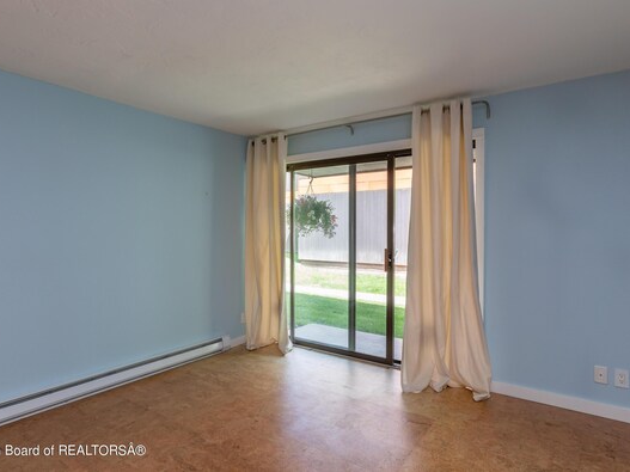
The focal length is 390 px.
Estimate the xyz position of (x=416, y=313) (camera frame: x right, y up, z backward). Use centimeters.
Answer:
(88, -68, -337)

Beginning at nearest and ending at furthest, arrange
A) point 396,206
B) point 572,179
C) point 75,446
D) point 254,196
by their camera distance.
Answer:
point 75,446 → point 572,179 → point 396,206 → point 254,196

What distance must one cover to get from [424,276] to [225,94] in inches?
89.3

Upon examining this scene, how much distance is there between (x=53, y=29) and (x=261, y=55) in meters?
1.15

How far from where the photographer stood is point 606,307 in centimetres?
280

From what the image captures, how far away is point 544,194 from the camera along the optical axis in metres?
2.99

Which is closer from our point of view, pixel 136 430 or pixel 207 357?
pixel 136 430

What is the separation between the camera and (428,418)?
2.78 meters

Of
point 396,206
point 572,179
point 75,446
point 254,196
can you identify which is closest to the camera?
point 75,446

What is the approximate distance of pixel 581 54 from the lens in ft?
8.06

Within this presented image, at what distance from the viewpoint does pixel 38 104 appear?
9.28 feet

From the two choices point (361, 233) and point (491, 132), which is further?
point (361, 233)

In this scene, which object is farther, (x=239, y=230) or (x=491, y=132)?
(x=239, y=230)

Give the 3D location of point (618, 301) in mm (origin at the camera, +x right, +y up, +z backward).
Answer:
(2135, -463, -2759)

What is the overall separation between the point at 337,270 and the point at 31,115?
3.01m

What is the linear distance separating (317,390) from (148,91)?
9.24 ft

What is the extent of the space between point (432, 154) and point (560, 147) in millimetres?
918

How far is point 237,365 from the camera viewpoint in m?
3.85

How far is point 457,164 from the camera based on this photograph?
3167 millimetres

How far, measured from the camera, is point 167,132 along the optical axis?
3.76 metres

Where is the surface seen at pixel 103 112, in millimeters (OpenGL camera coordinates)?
(-1796, 1044, -3240)

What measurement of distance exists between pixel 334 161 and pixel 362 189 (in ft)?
1.49

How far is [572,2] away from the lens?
6.24ft
